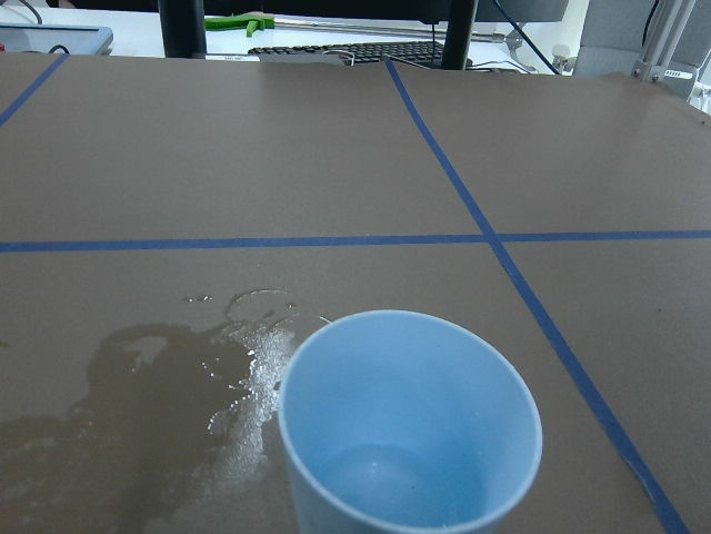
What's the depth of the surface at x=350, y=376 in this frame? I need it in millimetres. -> Roughly 187mm.
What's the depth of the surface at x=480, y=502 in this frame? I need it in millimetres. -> Roughly 174mm.
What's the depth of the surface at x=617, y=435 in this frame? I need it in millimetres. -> Roughly 250mm.
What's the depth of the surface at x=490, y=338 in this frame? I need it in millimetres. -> Roughly 295mm.
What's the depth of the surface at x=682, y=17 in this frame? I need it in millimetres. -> Roughly 676mm.
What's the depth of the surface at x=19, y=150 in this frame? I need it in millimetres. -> Roughly 419mm.
